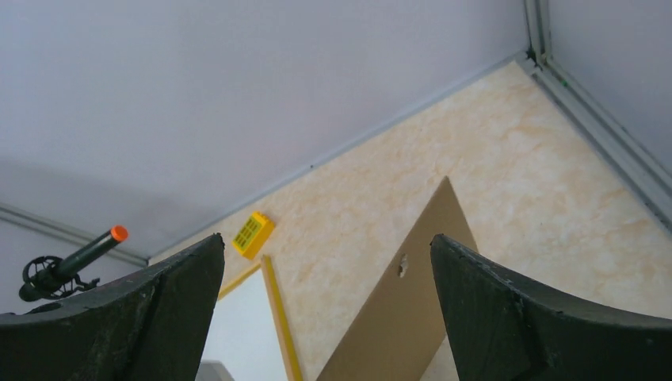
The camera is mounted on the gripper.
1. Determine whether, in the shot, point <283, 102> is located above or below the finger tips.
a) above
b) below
a
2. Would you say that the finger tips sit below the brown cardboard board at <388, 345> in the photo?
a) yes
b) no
b
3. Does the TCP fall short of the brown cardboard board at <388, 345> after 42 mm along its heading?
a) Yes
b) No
b
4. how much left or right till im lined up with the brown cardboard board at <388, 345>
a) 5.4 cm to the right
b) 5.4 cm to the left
a
